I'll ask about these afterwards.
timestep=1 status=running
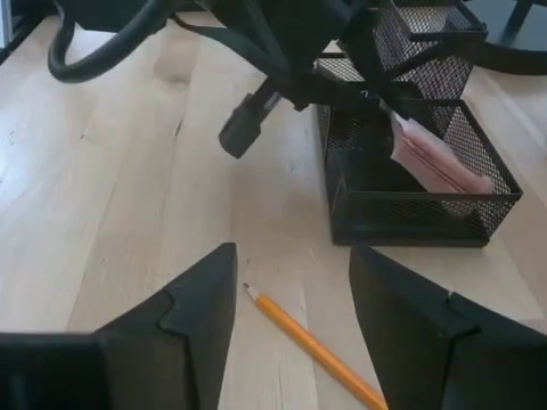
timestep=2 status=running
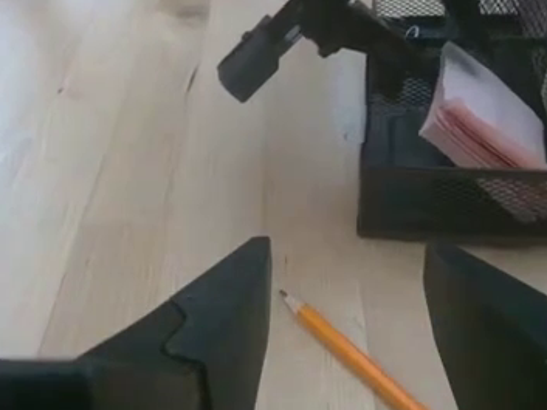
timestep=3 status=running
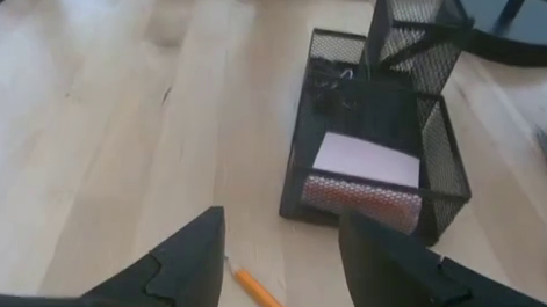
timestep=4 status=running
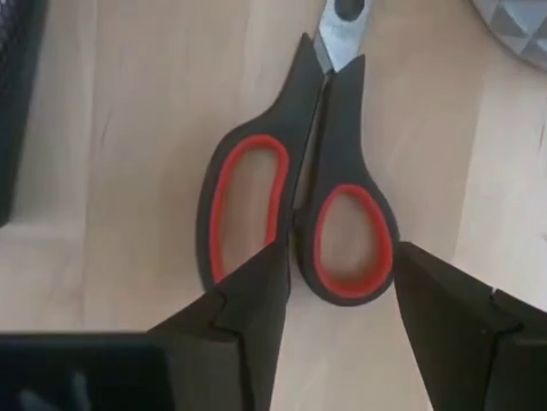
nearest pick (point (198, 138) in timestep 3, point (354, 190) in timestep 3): Point (354, 190) in timestep 3
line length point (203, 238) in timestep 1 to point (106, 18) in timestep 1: 15 centimeters
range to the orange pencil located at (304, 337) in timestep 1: 21 centimeters
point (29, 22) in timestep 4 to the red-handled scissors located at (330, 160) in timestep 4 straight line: 11 centimeters
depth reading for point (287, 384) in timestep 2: 21 centimeters
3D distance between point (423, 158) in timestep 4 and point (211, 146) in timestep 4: 8 centimeters
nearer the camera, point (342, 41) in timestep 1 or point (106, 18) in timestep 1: Point (106, 18) in timestep 1
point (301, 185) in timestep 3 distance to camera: 24 centimeters
